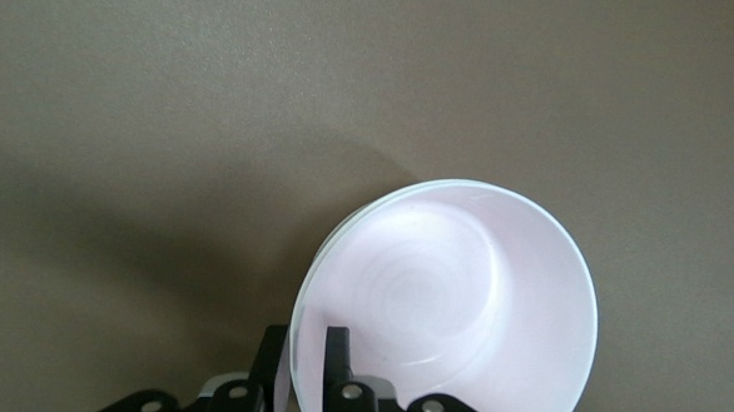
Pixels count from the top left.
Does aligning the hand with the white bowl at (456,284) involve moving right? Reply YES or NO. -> YES
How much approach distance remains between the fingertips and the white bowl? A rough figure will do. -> Approx. 5 cm.
